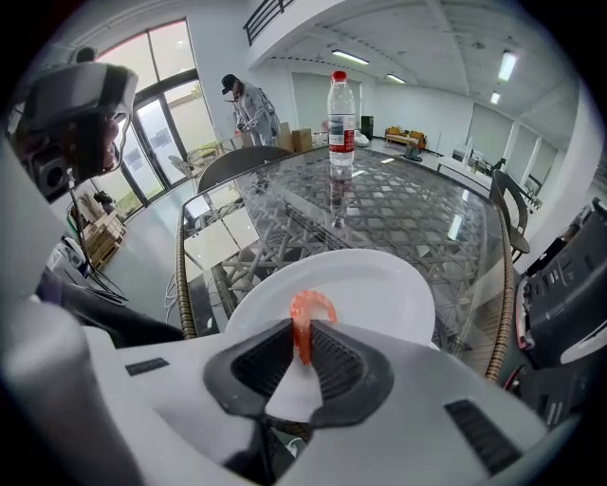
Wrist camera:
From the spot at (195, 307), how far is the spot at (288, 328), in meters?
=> ~0.131 meters.
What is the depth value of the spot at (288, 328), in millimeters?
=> ~88 millimeters.
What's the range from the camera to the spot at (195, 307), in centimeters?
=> ~14.0 centimeters.
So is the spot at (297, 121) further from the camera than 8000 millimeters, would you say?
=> Nope.
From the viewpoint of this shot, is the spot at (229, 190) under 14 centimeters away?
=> Nope.
